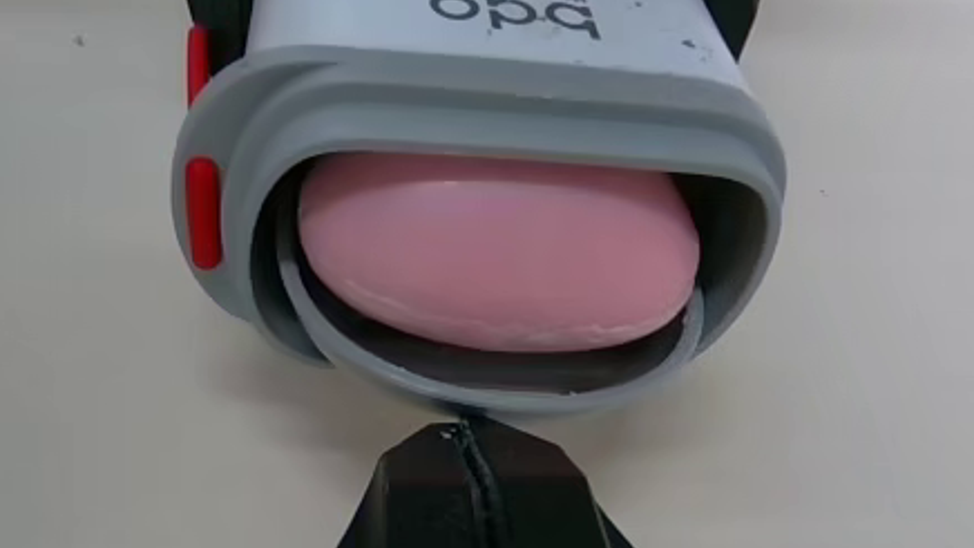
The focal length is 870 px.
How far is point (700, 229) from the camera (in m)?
0.118
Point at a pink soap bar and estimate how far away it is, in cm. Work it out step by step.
Location: (499, 251)
Opposite edges: (302, 243), (697, 266)
Span in pixels = sqrt((697 - 302)^2 + (266 - 243)^2) = 396 px
Actual span: about 4.8 cm
Depth = focal length * actual span / span in pixels = 870 * 4.8 / 396 = 10.5 cm
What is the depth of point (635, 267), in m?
0.102
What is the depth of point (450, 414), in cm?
11.0
